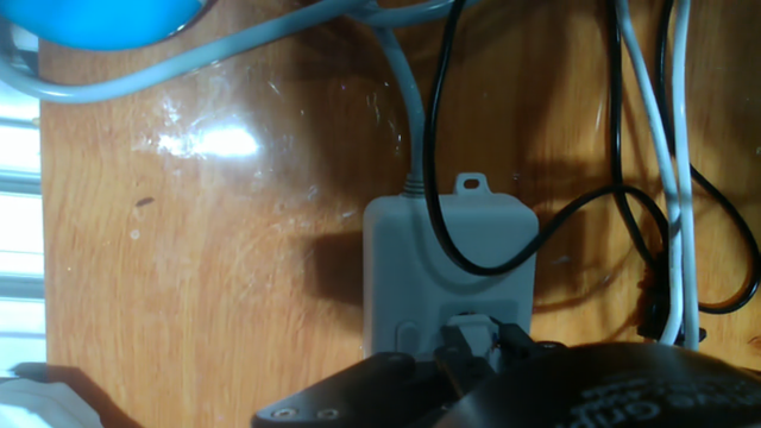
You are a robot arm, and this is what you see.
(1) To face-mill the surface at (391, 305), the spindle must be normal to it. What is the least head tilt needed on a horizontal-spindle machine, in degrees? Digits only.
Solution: 82
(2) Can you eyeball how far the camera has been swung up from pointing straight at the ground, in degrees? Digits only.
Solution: 16
